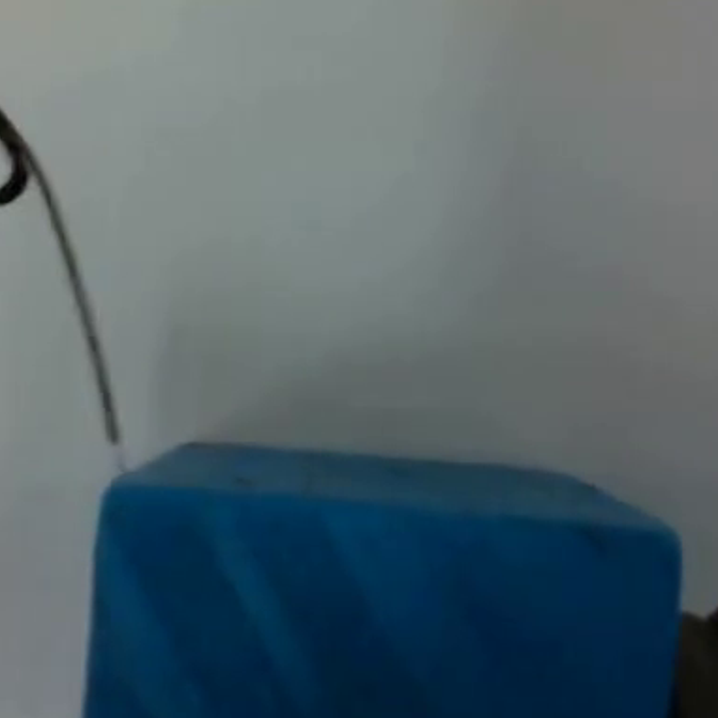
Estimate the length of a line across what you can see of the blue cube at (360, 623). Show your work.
Actual span ≈ 5.0 cm
Edge pixels: (91, 623), (679, 623)
Span in the image = 679 - 91 = 588 px
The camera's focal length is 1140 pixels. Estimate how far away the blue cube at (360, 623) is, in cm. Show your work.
Distance from the camera = focal length × actual span / span in the image = 1140 × 5.0 / 588 = 9.7 cm
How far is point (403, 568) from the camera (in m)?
0.099
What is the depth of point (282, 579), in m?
0.100
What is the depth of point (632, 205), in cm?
14.8
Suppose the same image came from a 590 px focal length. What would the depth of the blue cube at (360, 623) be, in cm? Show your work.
Distance from the camera = focal length × actual span / span in the image = 590 × 5.0 / 588 = 5.0 cm
